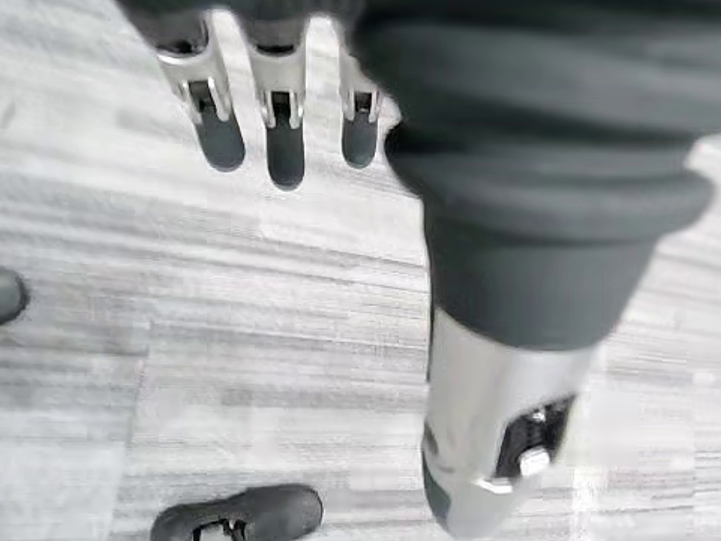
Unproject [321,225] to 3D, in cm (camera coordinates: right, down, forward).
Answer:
(-5.3, -6.1, 60.8)

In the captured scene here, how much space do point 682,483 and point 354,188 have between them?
30.85 inches

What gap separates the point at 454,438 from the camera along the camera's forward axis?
85mm

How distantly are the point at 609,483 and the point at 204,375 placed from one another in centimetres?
66.9

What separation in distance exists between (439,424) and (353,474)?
1.824ft

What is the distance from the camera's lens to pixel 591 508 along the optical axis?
0.73 metres

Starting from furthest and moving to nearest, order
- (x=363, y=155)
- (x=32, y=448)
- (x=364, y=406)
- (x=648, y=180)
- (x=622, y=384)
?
1. (x=622, y=384)
2. (x=364, y=406)
3. (x=32, y=448)
4. (x=363, y=155)
5. (x=648, y=180)

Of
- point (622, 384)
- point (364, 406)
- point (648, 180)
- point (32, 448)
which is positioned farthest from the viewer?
point (622, 384)

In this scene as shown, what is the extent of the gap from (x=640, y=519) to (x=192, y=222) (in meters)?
0.85

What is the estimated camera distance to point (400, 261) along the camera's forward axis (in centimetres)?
64.3

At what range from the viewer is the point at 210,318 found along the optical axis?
0.55 metres

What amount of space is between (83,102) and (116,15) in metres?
0.12

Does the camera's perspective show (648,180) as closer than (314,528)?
Yes

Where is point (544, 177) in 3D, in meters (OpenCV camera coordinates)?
(0.023, -0.012, 0.057)

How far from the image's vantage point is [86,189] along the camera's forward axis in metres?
0.52

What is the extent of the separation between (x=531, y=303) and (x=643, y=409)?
0.90 metres

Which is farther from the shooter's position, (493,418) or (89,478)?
(89,478)

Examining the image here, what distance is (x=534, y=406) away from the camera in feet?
0.25

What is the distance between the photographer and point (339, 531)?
0.58 metres

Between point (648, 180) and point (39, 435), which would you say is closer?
point (648, 180)

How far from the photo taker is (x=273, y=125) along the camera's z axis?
15.7 cm

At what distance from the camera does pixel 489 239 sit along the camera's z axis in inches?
2.47

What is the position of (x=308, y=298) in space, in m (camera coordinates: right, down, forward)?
(-0.069, 0.037, 0.591)
